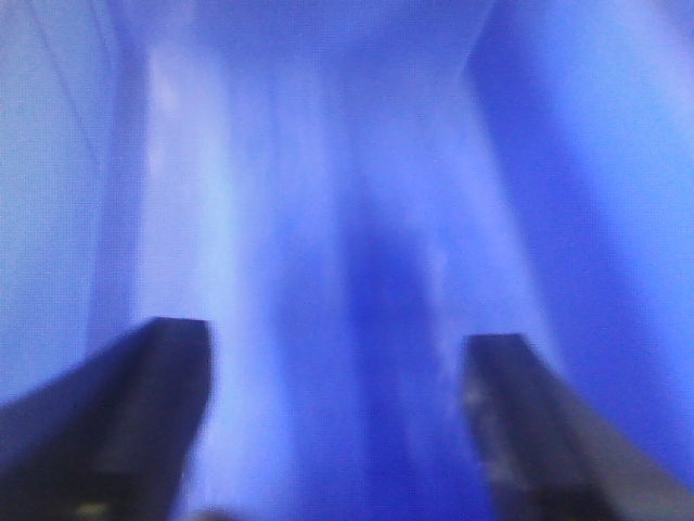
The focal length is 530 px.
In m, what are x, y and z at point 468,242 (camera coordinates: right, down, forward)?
(0.103, 0.004, 0.408)

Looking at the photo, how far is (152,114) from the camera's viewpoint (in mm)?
429

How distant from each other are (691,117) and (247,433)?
0.955 ft

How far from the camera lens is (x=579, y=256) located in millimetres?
346

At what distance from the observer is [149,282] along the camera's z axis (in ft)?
1.18

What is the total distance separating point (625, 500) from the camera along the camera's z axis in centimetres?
6.4

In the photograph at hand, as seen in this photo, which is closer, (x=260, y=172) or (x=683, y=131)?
(x=683, y=131)

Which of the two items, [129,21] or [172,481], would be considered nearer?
[172,481]

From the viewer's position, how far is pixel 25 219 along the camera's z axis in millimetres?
249

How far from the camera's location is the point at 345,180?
16.69 inches

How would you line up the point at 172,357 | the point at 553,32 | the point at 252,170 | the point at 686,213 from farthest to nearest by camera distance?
the point at 252,170 > the point at 553,32 > the point at 686,213 > the point at 172,357

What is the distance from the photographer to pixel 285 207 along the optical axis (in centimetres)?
40.3

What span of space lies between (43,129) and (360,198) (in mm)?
221

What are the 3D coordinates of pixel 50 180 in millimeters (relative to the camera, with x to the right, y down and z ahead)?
(-148, -30, 283)

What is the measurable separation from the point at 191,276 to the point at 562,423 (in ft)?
1.03

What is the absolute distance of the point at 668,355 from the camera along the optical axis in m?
0.28

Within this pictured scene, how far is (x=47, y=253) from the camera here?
275 millimetres

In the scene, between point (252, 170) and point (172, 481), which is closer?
point (172, 481)

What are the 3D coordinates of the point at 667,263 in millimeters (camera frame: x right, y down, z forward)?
(171, 13, 277)

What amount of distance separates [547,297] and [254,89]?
0.940ft

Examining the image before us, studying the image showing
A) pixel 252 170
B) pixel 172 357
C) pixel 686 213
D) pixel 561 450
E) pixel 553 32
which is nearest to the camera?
pixel 561 450

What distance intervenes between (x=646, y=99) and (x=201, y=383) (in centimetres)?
28.5

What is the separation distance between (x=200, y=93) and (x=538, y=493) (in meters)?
0.43
